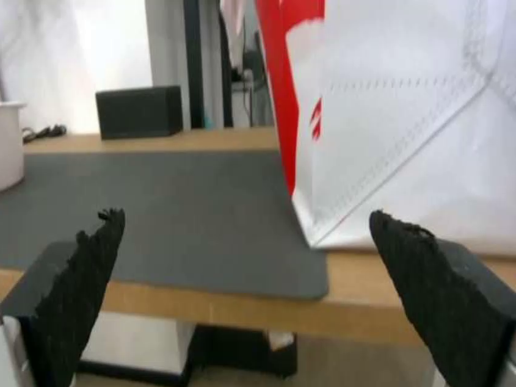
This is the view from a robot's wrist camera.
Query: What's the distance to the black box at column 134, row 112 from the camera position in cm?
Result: about 77.7cm
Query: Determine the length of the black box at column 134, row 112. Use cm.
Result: about 22.3cm
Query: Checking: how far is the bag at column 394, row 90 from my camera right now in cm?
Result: about 20.7cm
